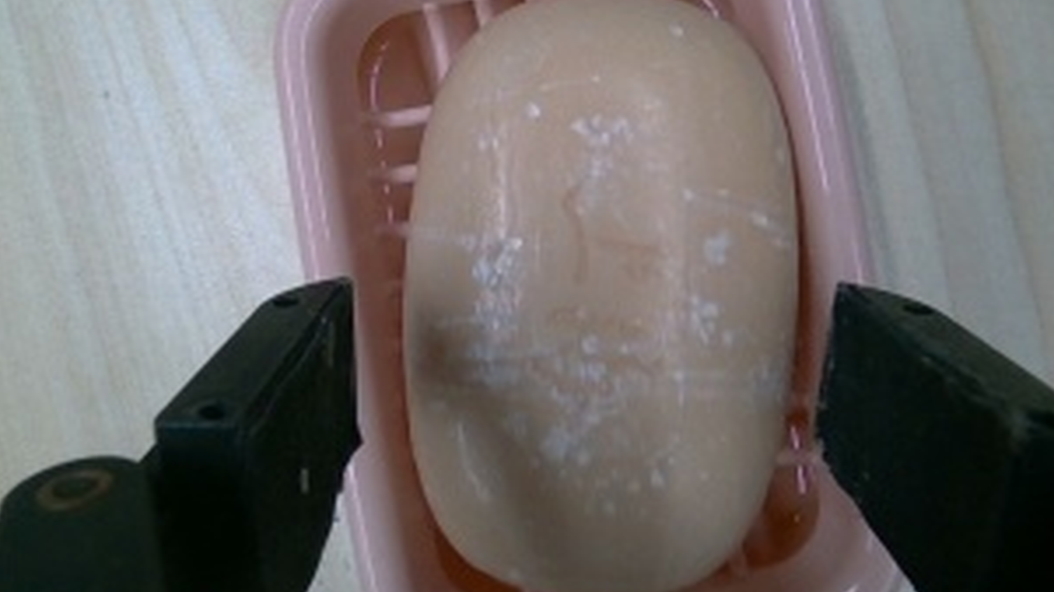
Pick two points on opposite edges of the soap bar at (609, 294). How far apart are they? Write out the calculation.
Physical span ~ 4.8 cm
Edge pixels: (408, 282), (796, 307)
Span in the image = sqrt((796 - 408)**2 + (307 - 282)**2) = 389 px
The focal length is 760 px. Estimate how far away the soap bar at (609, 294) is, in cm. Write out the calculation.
Distance from the camera = focal length * physical span / span in the image = 760 * 4.8 / 389 = 9.4 cm
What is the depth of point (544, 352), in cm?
9.0
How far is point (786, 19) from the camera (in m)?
0.116
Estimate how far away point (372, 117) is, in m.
0.124
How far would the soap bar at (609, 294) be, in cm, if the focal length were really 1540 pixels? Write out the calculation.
Distance from the camera = focal length * physical span / span in the image = 1540 * 4.8 / 389 = 19.0 cm
